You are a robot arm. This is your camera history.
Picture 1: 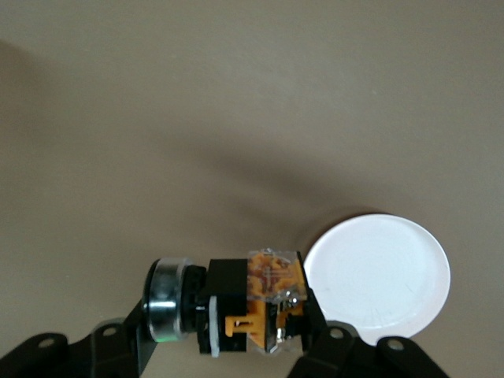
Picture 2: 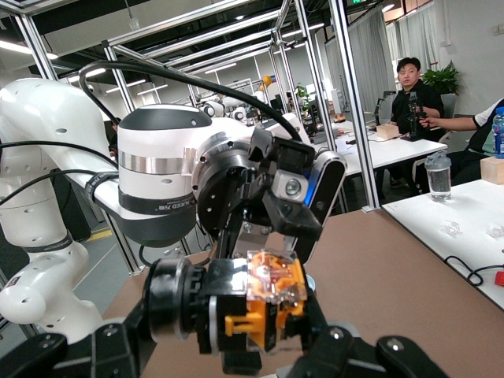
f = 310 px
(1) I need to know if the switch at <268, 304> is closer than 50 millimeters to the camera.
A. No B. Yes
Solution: A.
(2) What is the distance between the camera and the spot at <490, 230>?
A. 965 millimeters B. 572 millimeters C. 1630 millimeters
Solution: A.
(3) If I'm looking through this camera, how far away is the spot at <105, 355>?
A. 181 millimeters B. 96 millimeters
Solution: B.
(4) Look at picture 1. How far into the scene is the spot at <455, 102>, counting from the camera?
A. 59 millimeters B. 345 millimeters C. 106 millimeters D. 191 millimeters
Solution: B.
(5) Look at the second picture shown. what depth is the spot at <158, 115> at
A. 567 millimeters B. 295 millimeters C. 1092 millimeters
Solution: B.
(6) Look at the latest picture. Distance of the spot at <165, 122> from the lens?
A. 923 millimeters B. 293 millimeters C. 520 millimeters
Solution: B.
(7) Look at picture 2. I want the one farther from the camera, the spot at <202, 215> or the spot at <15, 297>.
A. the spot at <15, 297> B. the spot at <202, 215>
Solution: A.
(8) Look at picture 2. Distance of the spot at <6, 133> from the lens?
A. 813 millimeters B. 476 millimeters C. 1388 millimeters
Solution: B.
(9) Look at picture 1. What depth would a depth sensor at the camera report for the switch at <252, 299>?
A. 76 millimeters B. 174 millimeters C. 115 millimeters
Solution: C.
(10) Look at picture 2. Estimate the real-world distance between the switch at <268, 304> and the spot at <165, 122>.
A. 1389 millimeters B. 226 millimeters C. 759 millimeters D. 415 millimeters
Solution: B.
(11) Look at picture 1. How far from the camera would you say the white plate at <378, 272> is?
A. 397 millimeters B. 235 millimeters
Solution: A.
